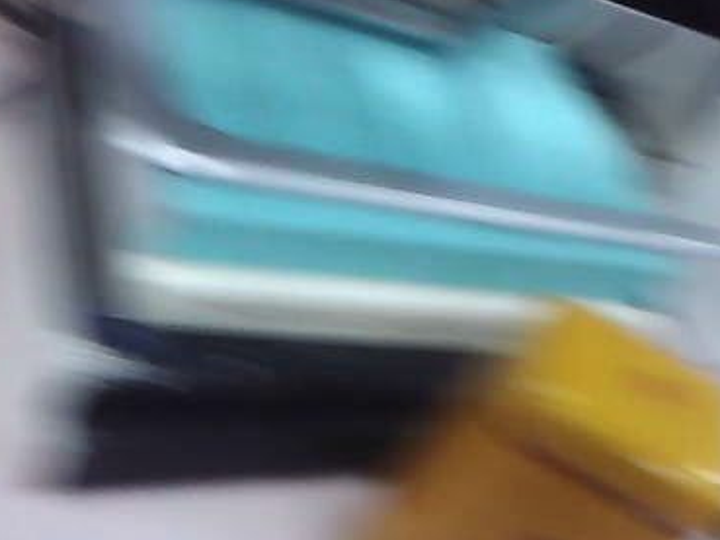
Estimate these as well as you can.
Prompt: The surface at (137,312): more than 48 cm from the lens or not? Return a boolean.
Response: False

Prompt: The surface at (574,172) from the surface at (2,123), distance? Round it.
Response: 27 cm

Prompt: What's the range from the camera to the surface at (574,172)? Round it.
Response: 43 cm

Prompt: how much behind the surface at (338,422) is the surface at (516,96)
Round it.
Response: 11 cm

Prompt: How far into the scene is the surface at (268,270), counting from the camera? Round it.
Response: 32 cm

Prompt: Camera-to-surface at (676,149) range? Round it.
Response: 67 cm

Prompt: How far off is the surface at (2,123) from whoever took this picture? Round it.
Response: 43 cm

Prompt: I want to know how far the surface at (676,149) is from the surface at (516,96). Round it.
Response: 27 cm

